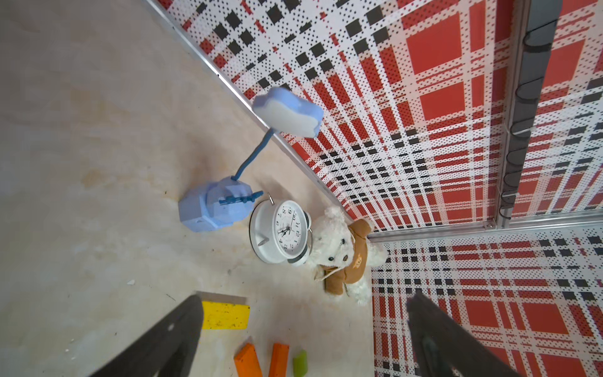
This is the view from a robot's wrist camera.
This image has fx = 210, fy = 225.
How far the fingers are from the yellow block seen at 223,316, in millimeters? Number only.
253
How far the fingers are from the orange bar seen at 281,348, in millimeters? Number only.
352
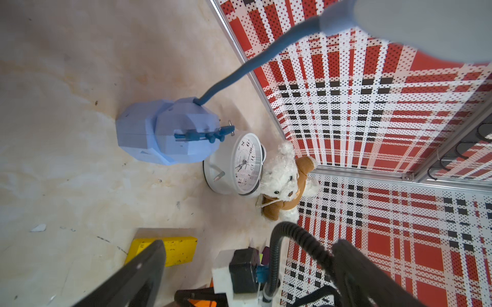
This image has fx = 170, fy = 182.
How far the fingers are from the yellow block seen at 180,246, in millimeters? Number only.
173
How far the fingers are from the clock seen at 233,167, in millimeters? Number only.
165
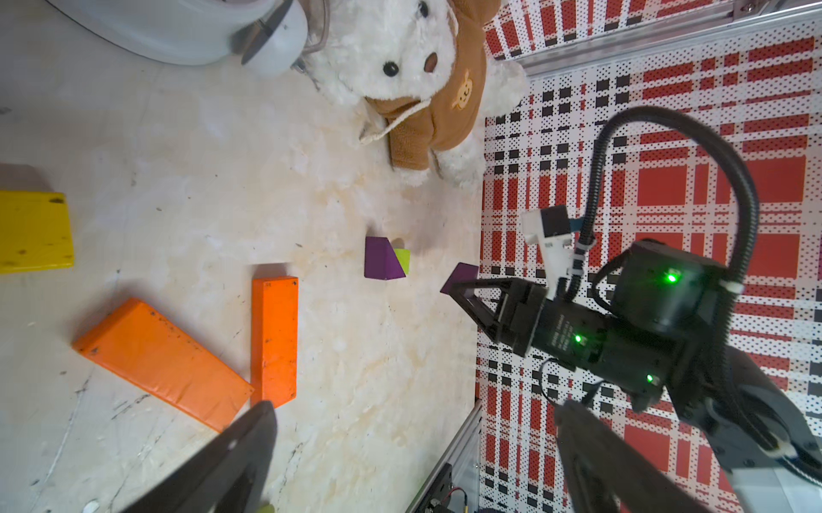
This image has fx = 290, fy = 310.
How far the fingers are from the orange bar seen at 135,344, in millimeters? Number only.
146
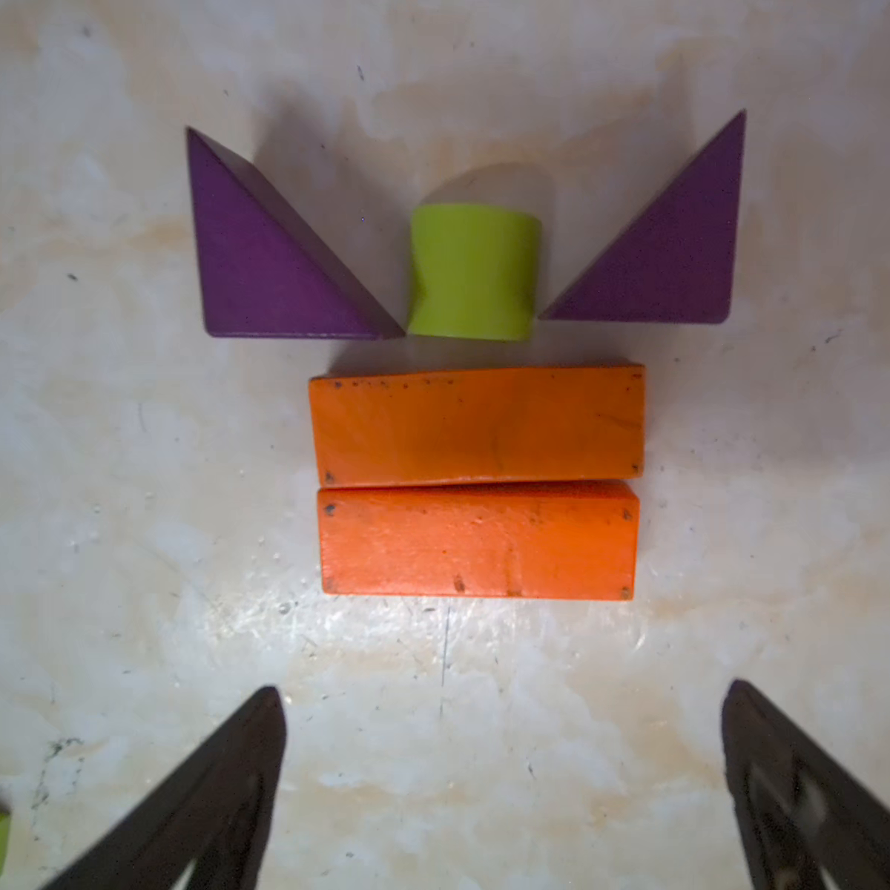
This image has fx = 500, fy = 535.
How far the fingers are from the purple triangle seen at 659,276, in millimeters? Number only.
96
